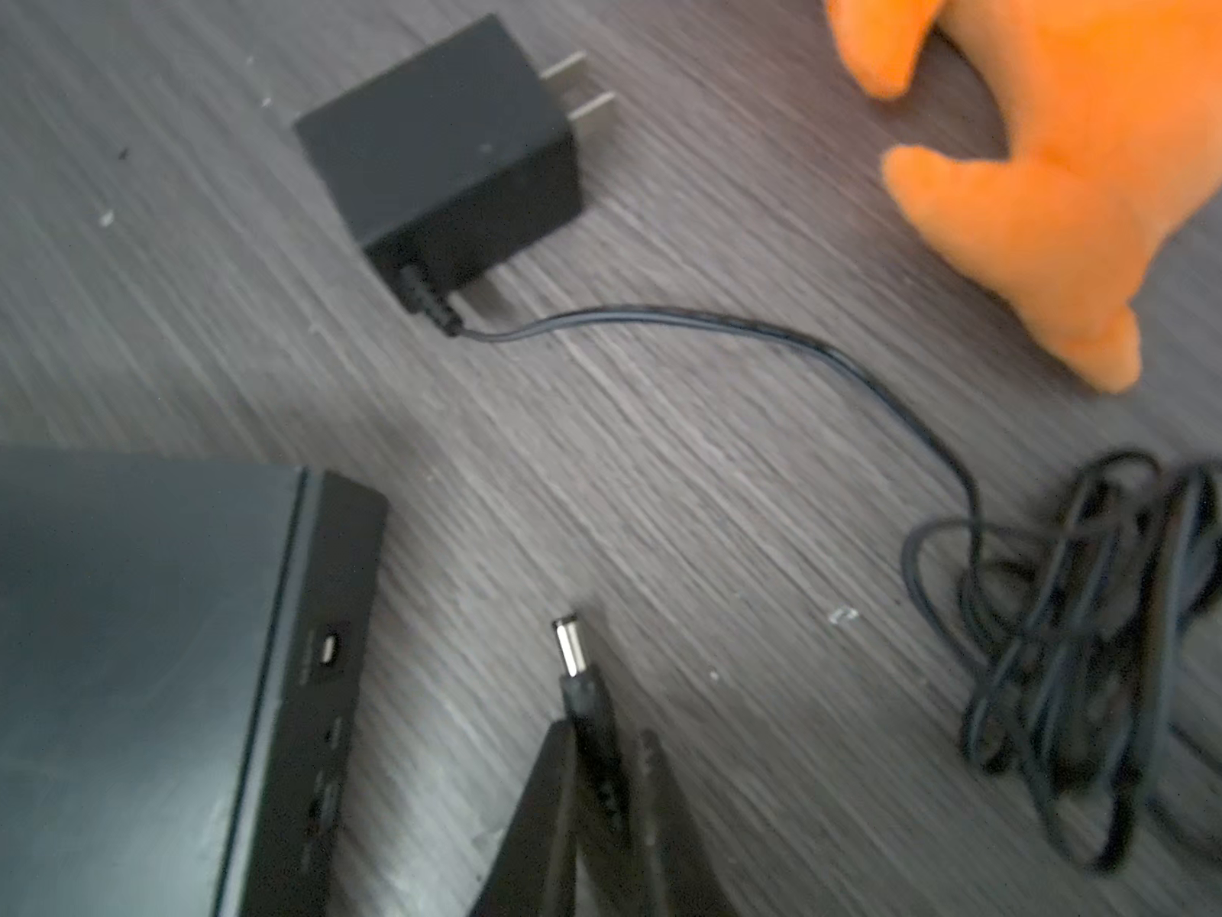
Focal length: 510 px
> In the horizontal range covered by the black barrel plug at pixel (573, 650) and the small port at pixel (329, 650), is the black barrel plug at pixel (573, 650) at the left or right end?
Right.
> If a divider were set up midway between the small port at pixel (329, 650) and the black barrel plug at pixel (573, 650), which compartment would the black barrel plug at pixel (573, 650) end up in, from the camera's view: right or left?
Right.
